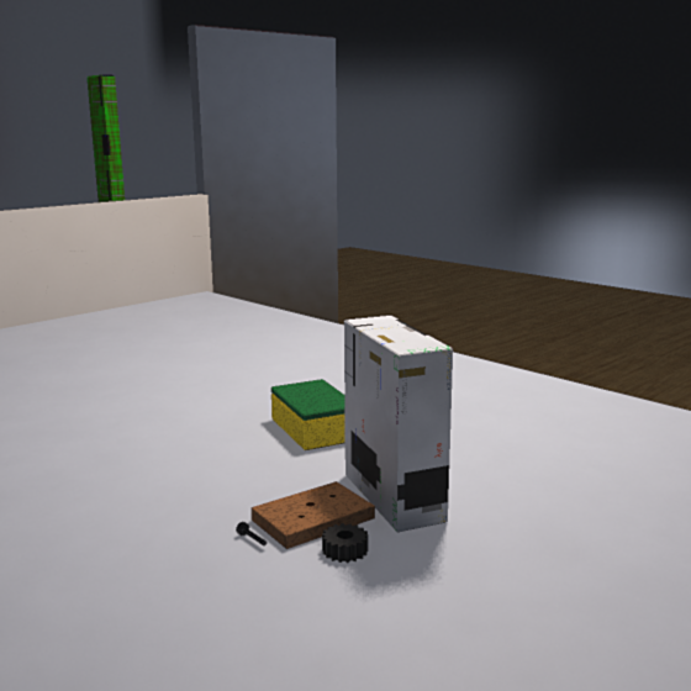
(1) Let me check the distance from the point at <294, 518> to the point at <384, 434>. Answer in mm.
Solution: 86 mm
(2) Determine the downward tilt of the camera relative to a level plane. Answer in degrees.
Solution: 16°
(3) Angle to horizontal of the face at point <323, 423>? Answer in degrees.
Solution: 88°
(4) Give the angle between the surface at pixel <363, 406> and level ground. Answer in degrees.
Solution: 90°
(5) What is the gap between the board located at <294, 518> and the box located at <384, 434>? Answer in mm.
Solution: 6 mm
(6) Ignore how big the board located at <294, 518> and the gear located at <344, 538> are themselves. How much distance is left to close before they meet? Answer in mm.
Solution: 9 mm
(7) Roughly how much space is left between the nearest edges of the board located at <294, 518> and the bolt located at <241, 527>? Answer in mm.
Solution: 10 mm
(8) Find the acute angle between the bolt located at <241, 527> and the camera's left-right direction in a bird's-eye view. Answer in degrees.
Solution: 50°
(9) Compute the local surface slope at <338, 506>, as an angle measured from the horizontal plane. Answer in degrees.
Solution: 0°
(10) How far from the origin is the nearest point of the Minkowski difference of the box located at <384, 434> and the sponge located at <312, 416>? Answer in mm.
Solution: 59 mm
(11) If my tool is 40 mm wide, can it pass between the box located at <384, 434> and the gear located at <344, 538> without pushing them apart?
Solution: No
